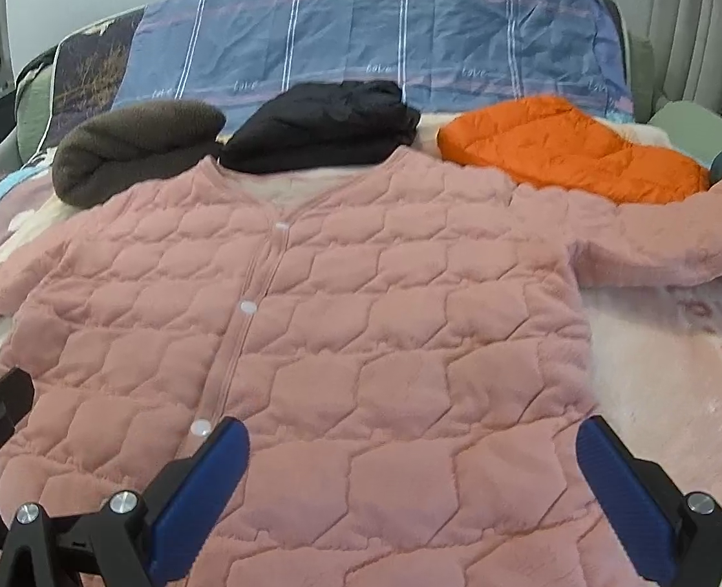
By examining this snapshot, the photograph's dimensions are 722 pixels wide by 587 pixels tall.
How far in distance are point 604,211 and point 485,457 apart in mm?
270

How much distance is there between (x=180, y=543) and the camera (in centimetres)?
6.7

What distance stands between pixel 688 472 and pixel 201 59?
130.3cm

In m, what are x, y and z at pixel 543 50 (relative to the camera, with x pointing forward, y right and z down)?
(0.890, 0.496, -0.703)

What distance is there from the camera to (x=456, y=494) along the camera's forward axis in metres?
0.154

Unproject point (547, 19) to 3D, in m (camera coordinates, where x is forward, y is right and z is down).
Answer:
(0.872, 0.522, -0.826)

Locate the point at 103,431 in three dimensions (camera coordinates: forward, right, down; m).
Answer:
(0.184, -0.151, 0.077)

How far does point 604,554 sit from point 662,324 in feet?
0.627

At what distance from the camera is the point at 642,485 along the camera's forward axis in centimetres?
6.4

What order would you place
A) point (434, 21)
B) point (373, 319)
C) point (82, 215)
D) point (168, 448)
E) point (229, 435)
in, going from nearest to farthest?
point (229, 435) < point (168, 448) < point (373, 319) < point (82, 215) < point (434, 21)

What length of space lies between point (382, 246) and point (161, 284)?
0.178 meters

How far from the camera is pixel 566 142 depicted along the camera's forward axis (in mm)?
505

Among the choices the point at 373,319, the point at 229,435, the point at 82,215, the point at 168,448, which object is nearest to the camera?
the point at 229,435

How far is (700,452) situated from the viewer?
0.517 ft

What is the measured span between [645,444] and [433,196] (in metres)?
0.267

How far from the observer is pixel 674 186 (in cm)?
34.2

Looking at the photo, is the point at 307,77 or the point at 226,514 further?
the point at 307,77

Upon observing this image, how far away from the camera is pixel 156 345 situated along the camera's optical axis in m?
0.237

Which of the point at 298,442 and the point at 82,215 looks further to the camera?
the point at 82,215

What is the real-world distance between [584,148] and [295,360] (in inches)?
20.43

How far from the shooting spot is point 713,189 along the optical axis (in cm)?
26.2

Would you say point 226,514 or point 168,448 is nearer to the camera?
point 226,514

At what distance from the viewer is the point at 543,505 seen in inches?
5.53
